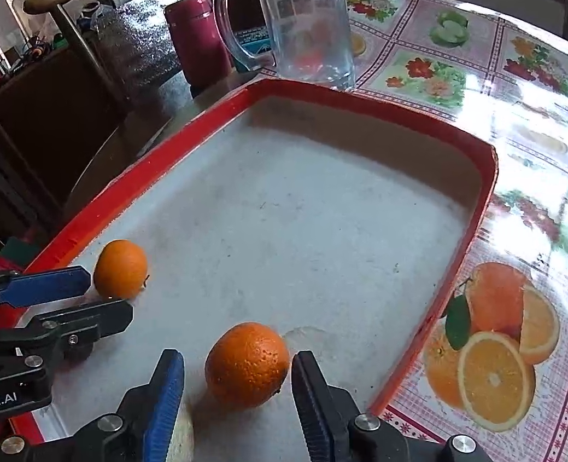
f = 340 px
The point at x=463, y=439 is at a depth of 0.066 metres.
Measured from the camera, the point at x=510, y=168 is 0.217 metres away.
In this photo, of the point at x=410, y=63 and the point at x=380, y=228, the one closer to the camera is the point at x=380, y=228.
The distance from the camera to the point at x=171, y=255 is 0.199 metres.
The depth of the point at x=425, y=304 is 0.157 metres.
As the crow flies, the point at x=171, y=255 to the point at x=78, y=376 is 0.094 metres.
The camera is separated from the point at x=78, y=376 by 0.150 metres.
